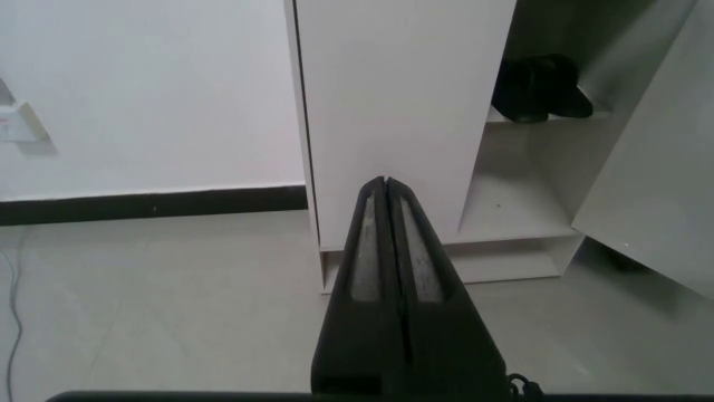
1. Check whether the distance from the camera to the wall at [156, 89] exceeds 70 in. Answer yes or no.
No
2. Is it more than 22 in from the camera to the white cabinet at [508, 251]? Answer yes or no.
Yes
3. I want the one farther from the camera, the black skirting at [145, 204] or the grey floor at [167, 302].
black skirting
